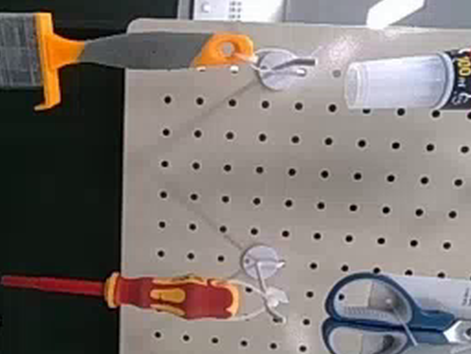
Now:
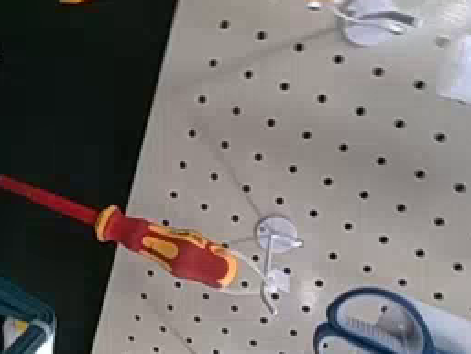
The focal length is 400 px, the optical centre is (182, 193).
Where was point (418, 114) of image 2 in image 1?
[340, 130]
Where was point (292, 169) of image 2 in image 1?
[256, 201]
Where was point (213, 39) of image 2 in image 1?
[161, 113]
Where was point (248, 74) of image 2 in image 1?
[197, 133]
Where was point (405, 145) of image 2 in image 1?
[338, 156]
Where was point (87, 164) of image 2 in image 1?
[72, 249]
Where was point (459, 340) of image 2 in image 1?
[435, 296]
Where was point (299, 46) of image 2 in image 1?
[232, 102]
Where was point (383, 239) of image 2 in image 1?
[349, 238]
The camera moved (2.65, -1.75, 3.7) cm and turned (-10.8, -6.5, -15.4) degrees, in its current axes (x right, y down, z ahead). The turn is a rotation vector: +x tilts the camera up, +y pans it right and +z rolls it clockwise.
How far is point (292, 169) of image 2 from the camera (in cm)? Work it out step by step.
Same point in image 1: (256, 201)
Lens distortion: small
Corrected for the turn = (256, 201) rotated by (10.8, 6.5, 15.4) degrees = (310, 152)
Parallax in x = 310 - 292 = 18 px
Pixels from centre = 310 - 182 = 128 px
Depth = (focal length × move right - pixels from centre × move ahead) / parallax = (400 × 2.65 - 128 × 3.7) / 18 = (1060 - 473.6) / 18 = 586.4 / 18 = 32.6 cm
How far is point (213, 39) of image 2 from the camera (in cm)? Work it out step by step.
Same point in image 1: (161, 113)
Lens distortion: small
Corrected for the turn = (161, 113) rotated by (10.8, 6.5, 15.4) degrees = (240, 34)
Parallax in x = 240 - 213 = 27 px
Pixels from centre = 240 - 182 = 58 px
Depth = (focal length × move right - pixels from centre × move ahead) / parallax = (400 × 2.65 - 58 × 3.7) / 27 = (1060 - 214.6) / 27 = 845.4 / 27 = 31.3 cm
